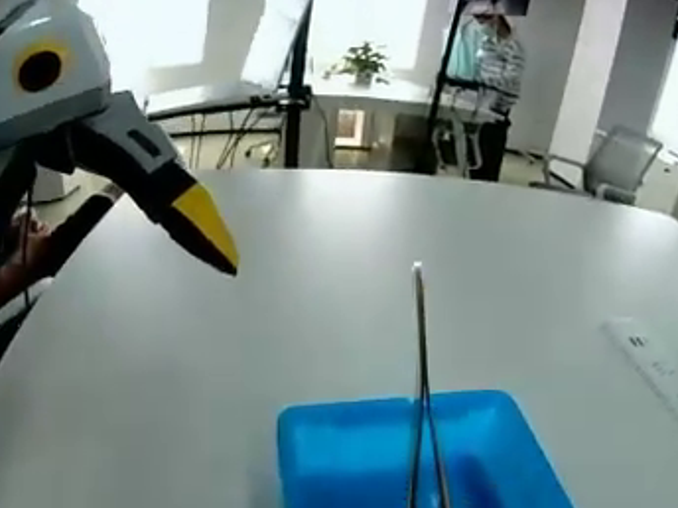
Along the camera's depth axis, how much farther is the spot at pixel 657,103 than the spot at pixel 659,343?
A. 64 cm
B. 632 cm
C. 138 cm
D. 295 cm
D
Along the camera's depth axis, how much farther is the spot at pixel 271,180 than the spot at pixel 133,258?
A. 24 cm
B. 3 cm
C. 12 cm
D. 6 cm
A
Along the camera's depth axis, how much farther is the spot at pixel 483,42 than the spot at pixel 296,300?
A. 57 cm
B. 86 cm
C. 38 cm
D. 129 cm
D
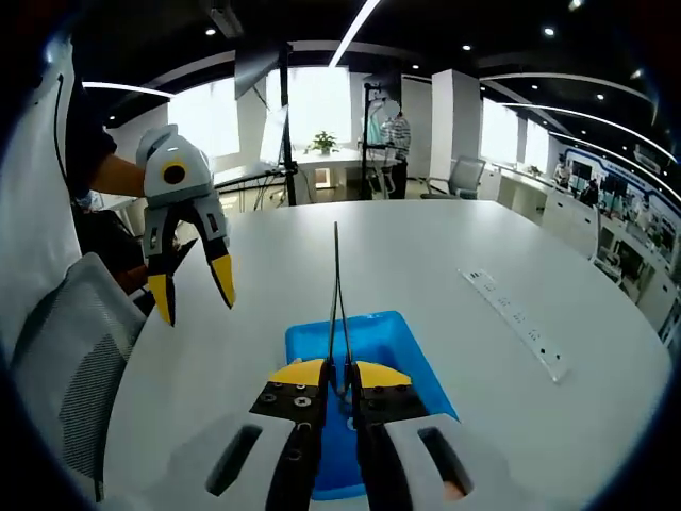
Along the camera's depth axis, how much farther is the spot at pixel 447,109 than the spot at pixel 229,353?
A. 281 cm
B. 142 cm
A
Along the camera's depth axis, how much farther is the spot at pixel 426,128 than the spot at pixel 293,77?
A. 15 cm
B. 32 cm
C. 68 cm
C
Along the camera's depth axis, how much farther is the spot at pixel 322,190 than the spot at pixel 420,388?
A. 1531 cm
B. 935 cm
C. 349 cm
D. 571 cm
C
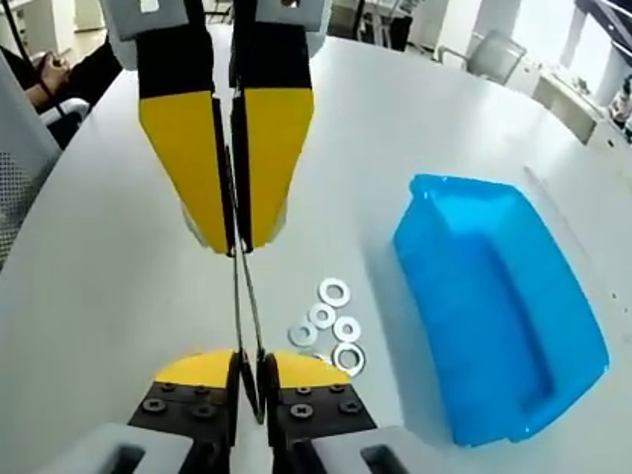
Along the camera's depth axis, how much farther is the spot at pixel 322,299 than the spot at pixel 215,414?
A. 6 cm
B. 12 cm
B
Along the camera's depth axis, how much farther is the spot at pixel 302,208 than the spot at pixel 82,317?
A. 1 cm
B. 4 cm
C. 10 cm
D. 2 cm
C
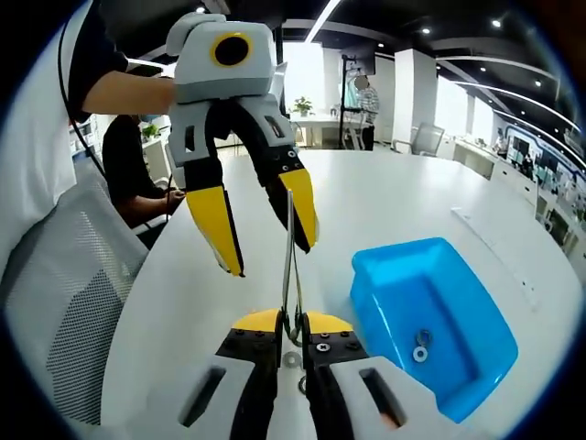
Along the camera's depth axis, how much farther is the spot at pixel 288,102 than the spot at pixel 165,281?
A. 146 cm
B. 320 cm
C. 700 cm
B
